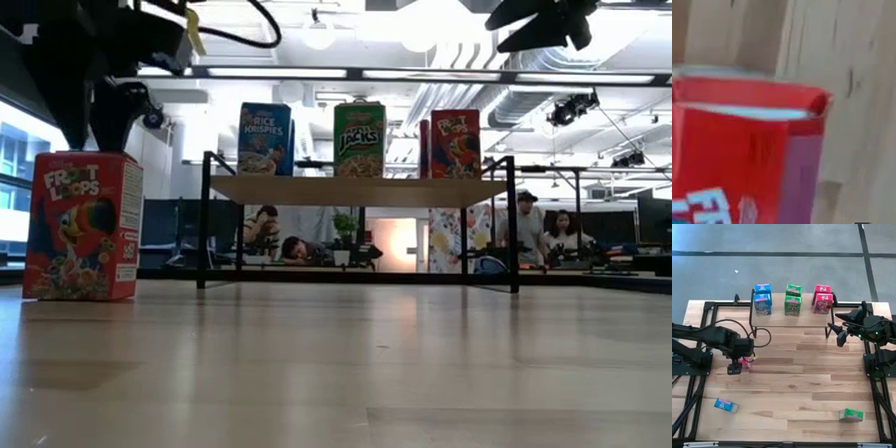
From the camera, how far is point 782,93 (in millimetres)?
106

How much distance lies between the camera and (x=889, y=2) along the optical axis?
0.777 feet

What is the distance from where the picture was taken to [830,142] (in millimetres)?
241

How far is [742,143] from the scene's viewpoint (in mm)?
100

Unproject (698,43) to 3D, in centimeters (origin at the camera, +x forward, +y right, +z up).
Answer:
(21.8, -4.0, 3.2)

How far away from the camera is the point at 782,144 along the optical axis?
0.336 ft

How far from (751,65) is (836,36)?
42 millimetres

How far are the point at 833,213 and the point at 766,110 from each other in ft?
0.51

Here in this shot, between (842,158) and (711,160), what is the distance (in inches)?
5.96

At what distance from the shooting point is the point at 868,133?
244 millimetres

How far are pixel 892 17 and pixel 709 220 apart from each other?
0.544 feet

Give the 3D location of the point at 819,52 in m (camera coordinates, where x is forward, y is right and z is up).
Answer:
(0.232, 0.015, 0.028)

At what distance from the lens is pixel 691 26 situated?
21.7cm

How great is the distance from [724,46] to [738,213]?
5.21 inches

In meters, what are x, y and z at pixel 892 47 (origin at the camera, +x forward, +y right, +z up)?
(0.240, 0.049, 0.029)

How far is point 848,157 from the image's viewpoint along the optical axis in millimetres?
244

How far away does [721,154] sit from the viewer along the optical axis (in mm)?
99
